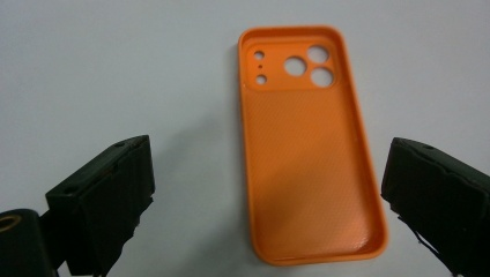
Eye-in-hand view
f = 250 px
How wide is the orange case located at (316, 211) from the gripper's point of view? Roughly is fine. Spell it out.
Three inches.
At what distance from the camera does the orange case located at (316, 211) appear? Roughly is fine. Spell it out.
Six inches.
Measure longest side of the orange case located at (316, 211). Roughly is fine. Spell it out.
Six inches.
